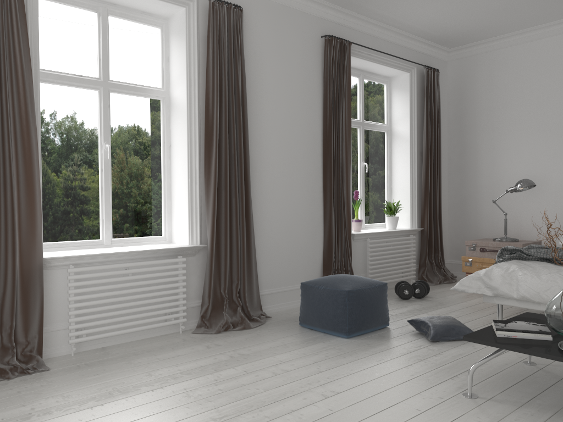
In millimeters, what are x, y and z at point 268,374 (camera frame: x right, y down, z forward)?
(-77, 971, 2894)

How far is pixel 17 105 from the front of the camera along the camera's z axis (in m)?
3.03

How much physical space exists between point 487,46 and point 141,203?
4.73 meters

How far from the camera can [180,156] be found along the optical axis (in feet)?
13.3

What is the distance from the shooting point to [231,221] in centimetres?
409

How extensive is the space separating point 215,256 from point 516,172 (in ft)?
13.1

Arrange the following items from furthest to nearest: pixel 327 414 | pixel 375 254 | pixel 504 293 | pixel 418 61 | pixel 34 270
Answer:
pixel 418 61
pixel 375 254
pixel 504 293
pixel 34 270
pixel 327 414

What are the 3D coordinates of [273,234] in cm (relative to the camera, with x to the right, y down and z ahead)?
(-7, 22, 456)

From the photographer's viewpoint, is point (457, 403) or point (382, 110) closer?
point (457, 403)

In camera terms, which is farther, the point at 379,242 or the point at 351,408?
the point at 379,242

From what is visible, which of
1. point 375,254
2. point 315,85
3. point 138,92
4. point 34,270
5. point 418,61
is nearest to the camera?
point 34,270

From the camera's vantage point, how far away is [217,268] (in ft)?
13.2

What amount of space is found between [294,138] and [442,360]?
8.16 ft

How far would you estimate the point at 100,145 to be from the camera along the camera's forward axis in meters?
3.82

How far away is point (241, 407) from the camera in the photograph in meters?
2.43

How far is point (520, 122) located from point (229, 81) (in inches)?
148

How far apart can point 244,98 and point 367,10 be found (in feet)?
6.27

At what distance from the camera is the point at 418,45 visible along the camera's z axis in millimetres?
6065

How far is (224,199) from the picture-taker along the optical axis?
400 centimetres

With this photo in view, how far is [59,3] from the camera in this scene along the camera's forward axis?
11.9ft

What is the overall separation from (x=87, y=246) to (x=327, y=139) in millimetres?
2501

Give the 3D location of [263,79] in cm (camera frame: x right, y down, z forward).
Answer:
(-16, -121, 446)

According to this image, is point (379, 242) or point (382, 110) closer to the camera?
point (379, 242)
